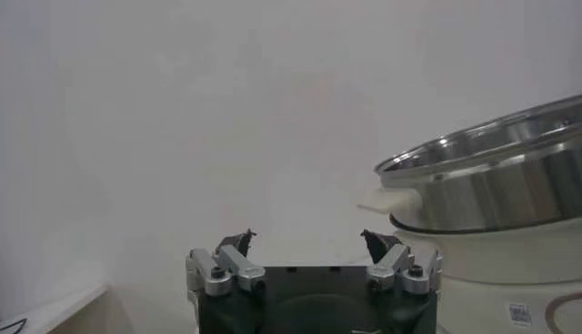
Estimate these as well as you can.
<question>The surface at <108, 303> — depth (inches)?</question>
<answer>26.9 inches</answer>
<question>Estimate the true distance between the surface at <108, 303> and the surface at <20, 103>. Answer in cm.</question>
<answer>48.3 centimetres</answer>
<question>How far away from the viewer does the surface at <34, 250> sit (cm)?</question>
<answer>66.4 centimetres</answer>
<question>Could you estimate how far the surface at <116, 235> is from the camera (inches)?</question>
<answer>26.6 inches</answer>
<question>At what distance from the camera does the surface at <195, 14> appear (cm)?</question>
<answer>65.2 centimetres</answer>
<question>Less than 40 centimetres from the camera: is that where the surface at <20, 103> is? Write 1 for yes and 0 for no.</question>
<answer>0</answer>
